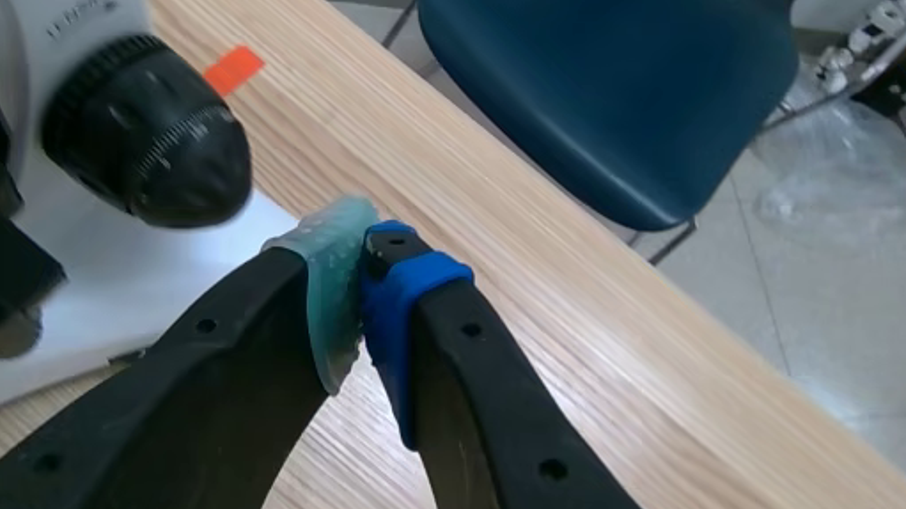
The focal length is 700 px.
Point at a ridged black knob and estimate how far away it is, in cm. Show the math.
Pixel: (137, 126)
Endpoints: (74, 72), (237, 212)
Span in the image = √((237 − 74)² + (212 − 72)²) = 215 px
Physical span ≈ 6.5 cm
Depth = focal length × physical span ÷ span in the image = 700 × 6.5 ÷ 215 = 21.2 cm
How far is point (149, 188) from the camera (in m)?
0.215
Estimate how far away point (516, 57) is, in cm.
83.7
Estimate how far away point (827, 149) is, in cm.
146.5
